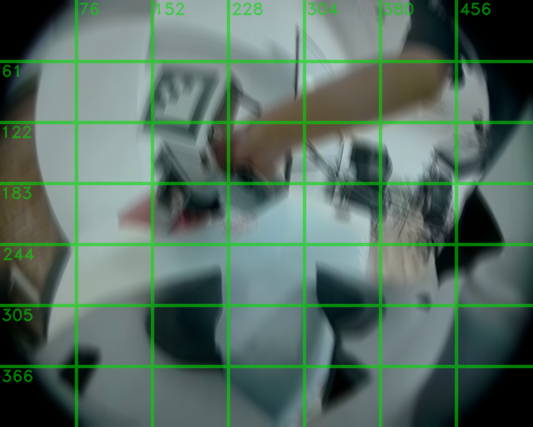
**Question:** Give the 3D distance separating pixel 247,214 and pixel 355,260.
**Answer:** 18.6 cm

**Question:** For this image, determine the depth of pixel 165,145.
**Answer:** 8.8 cm

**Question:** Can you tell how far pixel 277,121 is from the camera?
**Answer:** 11.4 cm

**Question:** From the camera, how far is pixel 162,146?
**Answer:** 8.7 cm

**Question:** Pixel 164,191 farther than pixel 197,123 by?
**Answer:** 3.3 cm

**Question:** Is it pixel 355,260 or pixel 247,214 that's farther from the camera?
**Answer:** pixel 355,260

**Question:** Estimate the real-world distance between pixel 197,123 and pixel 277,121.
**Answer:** 7.7 cm

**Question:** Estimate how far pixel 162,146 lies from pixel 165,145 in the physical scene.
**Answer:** 0.4 cm

